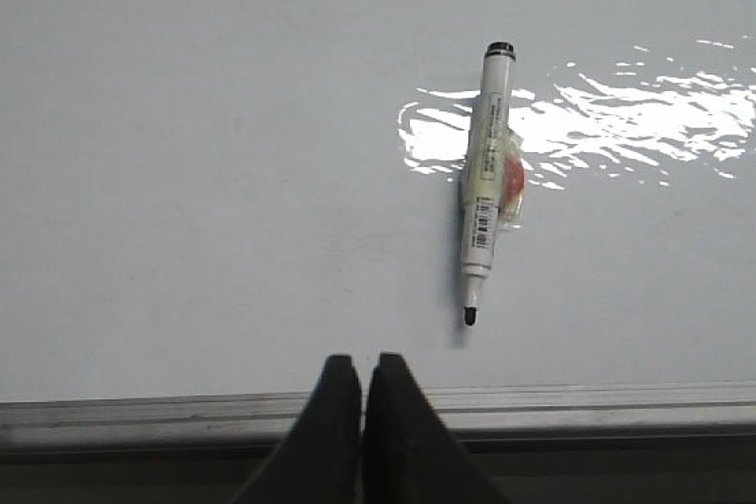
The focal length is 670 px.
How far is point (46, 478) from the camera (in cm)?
28.9
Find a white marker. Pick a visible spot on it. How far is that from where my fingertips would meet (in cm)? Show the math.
Where the fingertips would meet: at (361, 402), depth: about 11.6 cm
White marker: at (485, 177), depth: about 30.4 cm
Forward = object depth - fingertip depth = 30.4 - 11.6 = 18.8 cm
Right of the fingertips: about 5.6 cm
Down from the fingertips: about -4.9 cm
Total distance = sqrt(forward^2 + right^2 + down^2) = sqrt(18.8^2 + 5.6^2 + (-4.9)^2) = 20.2 cm
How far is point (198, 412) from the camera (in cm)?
28.9
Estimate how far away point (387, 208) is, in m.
0.325
